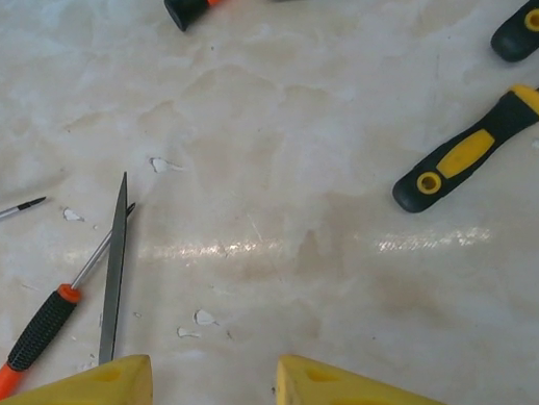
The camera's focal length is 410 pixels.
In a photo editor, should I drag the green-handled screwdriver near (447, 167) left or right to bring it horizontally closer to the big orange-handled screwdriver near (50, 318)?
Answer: left
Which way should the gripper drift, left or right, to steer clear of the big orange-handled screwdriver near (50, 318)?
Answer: right
